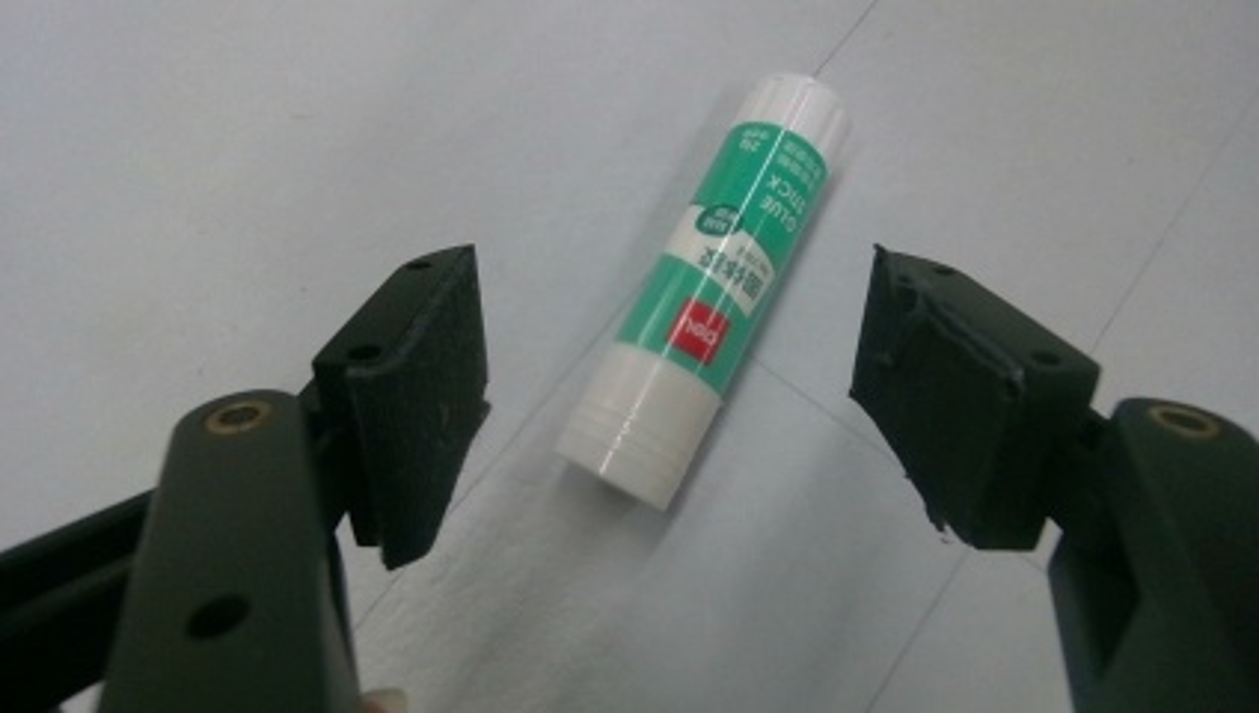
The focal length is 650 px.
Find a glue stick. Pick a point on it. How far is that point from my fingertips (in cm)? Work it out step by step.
Where the fingertips would meet: at (658, 328), depth ~ 10.8 cm
Glue stick: at (648, 405), depth ~ 12.2 cm
Forward = object depth - fingertip depth = 12.2 - 10.8 = 1.4 cm
Right of the fingertips ~ -0.1 cm
Down from the fingertips ~ 1.4 cm
Distance = sqrt(forward**2 + right**2 + down**2) = sqrt(1.4**2 + (-0.1)**2 + 1.4**2) = 2.0 cm
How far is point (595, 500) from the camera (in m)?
0.141
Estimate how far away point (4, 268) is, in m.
0.157
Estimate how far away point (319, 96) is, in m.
0.168
